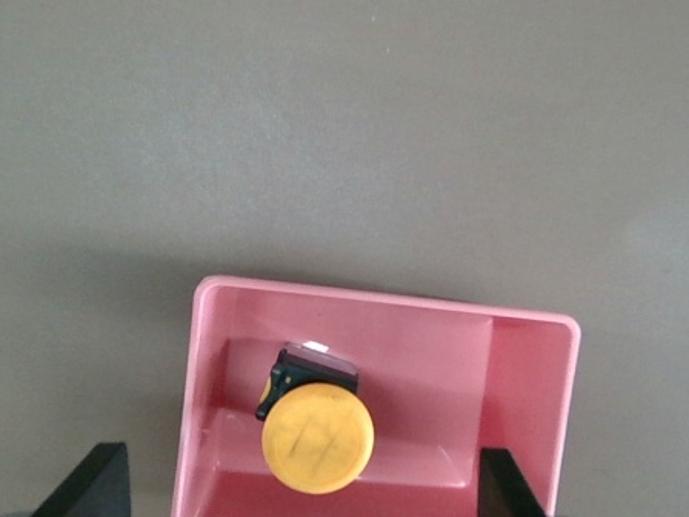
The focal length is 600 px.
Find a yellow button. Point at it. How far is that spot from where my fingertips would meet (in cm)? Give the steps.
Where the fingertips would meet: at (309, 462), depth ≈ 16.4 cm
Yellow button: at (319, 434), depth ≈ 20.3 cm
Ahead = object depth − fingertip depth = 20.3 − 16.4 = 3.9 cm
Right of the fingertips ≈ 0.1 cm
Down from the fingertips ≈ 0.5 cm
Total distance = √(ahead² + right² + down²) = √(3.9² + 0.1² + 0.5²) = 3.9 cm
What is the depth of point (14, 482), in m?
0.271
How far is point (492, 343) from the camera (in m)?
0.291
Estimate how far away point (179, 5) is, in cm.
27.0
